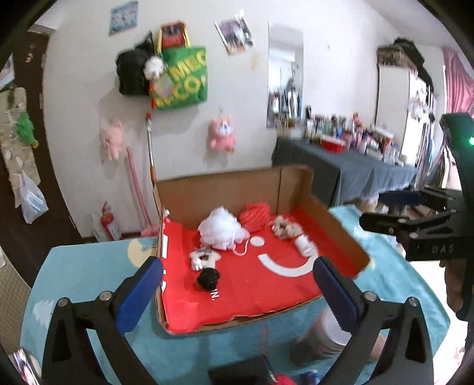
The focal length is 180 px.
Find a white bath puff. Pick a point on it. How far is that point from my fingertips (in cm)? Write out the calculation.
Where the fingertips would meet: pixel (237, 252), depth ≈ 13.1 cm
White bath puff: pixel (221, 228), depth ≈ 35.0 cm
Ahead = object depth - fingertip depth = 35.0 - 13.1 = 21.9 cm
Right of the fingertips ≈ -3.1 cm
Down from the fingertips ≈ 1.0 cm
Distance = √(ahead² + right² + down²) = √(21.9² + (-3.1)² + 1.0²) = 22.1 cm
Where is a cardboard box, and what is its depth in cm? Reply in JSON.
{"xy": [237, 185], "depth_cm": 40.4}
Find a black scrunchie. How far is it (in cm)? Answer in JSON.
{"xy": [209, 278], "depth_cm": 27.9}
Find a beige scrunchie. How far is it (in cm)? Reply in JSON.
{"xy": [284, 227], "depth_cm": 43.0}
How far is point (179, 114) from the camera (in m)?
1.04
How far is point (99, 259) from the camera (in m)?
0.33
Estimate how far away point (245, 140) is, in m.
1.25
